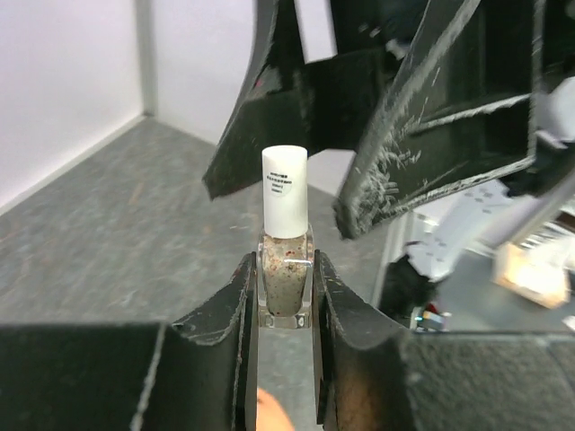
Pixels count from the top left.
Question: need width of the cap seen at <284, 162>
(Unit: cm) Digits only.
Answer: 1.5

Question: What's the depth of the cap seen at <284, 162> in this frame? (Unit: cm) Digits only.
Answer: 11.6

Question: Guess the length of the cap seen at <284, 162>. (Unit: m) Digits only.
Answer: 0.032

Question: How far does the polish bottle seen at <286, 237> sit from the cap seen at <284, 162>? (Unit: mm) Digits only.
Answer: 27

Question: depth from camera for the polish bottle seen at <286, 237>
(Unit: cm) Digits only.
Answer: 12.5

